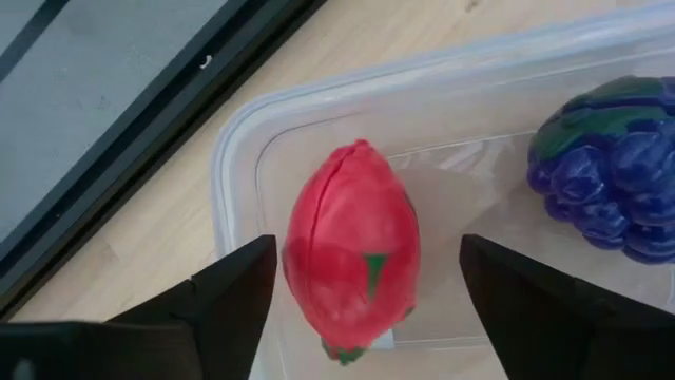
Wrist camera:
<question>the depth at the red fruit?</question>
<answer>Roughly 3.9 inches.</answer>
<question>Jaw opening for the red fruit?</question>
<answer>It's about 1.8 inches across.</answer>
